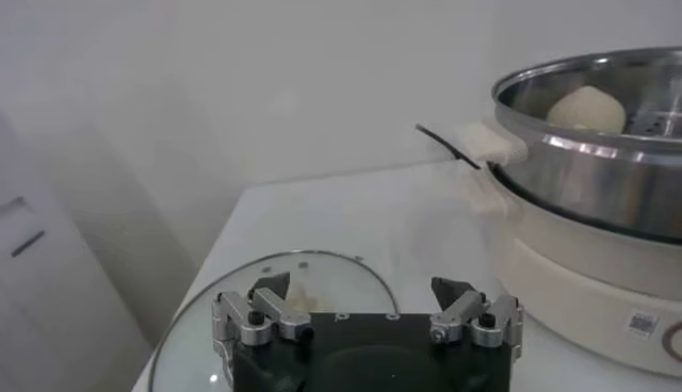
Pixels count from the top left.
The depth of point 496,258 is 16.1 inches.
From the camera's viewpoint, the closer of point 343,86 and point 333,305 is point 333,305.
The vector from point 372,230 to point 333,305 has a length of 6.6 inches.
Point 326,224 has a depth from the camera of 23.7 inches.
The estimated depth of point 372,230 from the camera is 22.3 inches.
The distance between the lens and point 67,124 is 28.4 inches.
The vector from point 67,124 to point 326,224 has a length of 23.4 inches.
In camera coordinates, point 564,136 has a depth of 10.3 inches.
